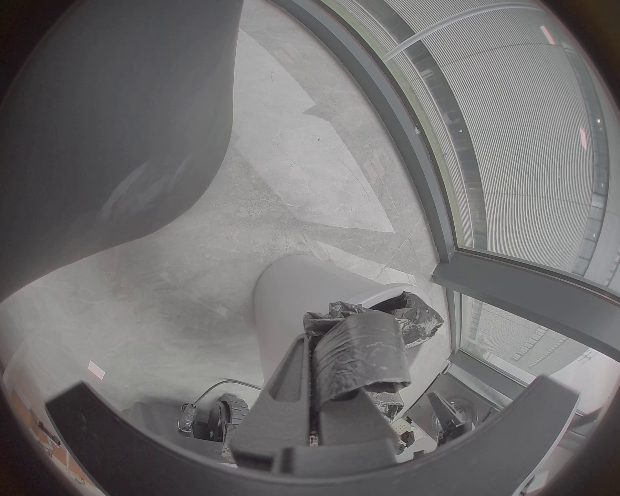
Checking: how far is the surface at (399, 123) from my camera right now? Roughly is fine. approx. 34 cm
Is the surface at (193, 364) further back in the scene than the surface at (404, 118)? nope
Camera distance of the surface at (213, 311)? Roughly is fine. approx. 30 cm
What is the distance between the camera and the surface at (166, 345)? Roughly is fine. approx. 26 cm
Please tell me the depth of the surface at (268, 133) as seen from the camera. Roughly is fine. approx. 27 cm
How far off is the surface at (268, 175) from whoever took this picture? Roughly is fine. approx. 29 cm
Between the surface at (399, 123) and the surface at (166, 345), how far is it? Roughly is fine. approx. 76 cm
